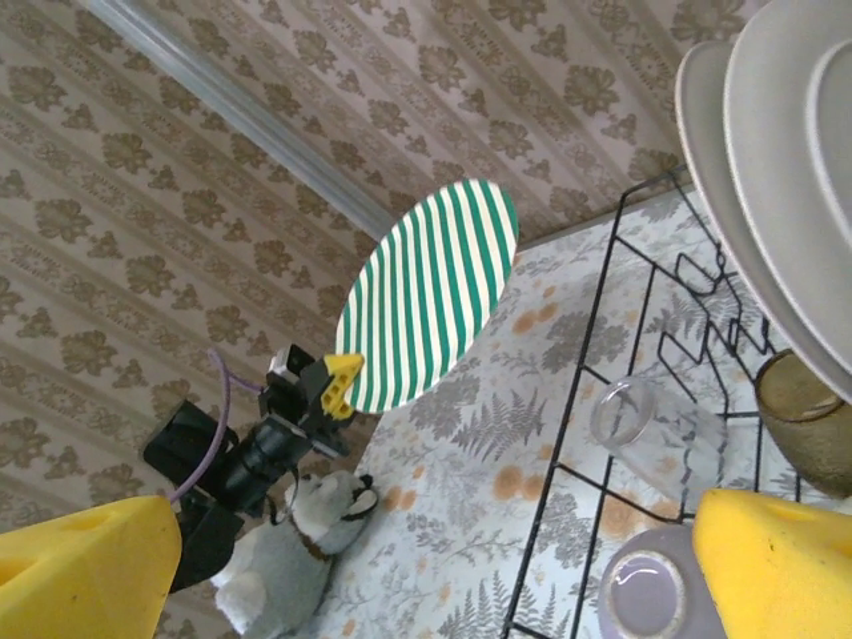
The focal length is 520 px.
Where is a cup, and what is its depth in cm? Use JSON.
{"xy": [672, 442], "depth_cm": 35.3}
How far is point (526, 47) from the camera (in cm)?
60.0
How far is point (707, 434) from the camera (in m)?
0.364
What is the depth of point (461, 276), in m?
0.462
